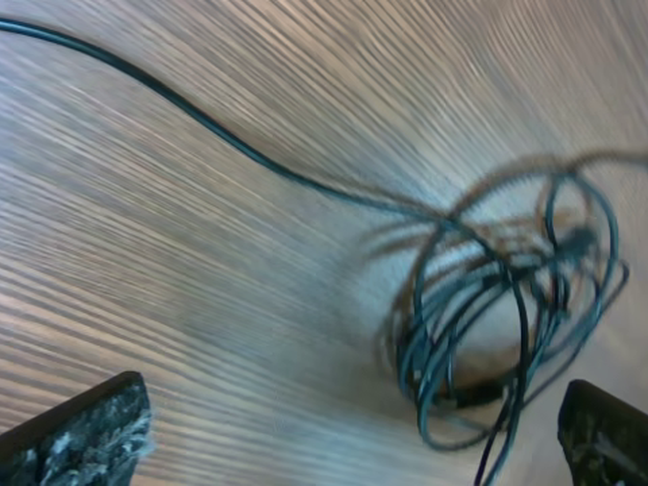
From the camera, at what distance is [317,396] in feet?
0.829

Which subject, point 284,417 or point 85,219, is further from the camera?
point 284,417

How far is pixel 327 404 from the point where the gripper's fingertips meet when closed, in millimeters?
175

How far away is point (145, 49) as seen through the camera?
14.6 centimetres

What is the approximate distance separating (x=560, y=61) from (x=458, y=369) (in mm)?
188

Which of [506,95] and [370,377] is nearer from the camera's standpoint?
[506,95]

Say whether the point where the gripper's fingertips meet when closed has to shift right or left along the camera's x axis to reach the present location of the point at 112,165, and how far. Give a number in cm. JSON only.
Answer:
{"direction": "left", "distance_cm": 8.2}

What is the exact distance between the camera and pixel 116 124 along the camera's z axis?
155mm

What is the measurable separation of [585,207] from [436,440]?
19.4 centimetres

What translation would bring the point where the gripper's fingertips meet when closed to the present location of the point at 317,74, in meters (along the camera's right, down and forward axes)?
(-0.009, -0.096, 0.068)

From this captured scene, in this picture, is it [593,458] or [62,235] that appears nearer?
[593,458]

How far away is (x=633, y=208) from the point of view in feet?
0.807

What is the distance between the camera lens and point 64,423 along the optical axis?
0.238 ft

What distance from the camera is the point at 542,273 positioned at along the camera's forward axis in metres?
0.252

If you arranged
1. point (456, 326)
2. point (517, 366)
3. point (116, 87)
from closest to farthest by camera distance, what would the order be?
1. point (116, 87)
2. point (456, 326)
3. point (517, 366)

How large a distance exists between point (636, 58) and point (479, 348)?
181 mm

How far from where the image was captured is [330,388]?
0.252 meters

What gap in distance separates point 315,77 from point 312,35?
0.047ft

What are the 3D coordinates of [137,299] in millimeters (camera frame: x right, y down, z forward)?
(-78, 24, 191)

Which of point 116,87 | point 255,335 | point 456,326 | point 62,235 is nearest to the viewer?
point 116,87

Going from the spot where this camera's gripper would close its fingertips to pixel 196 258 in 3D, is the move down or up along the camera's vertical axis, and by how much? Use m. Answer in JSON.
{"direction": "up", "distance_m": 0.027}

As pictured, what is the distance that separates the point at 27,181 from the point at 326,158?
0.346ft

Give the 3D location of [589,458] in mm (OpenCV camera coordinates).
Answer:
(51, 42, 80)

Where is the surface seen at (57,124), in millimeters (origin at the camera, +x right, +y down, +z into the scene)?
(-87, -39, 151)

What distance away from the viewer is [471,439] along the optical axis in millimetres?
326

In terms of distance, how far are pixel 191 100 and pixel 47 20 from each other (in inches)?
1.74

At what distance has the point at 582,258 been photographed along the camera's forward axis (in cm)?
25.6
